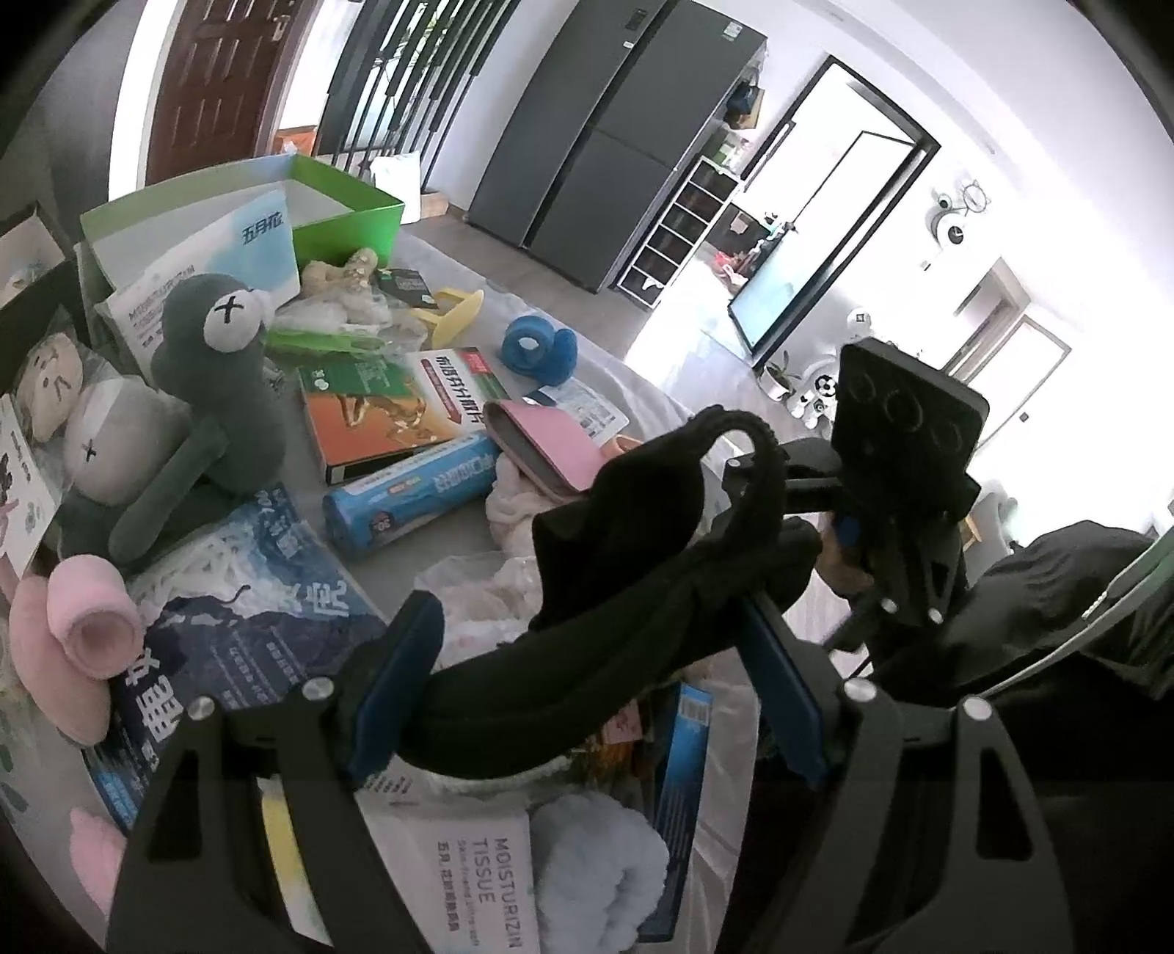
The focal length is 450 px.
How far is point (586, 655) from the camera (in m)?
0.10
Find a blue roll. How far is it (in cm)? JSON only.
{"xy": [540, 352], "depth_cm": 37.0}
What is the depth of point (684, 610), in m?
0.11
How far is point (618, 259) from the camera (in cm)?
217.7
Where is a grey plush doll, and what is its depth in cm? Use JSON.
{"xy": [210, 359], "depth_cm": 13.1}
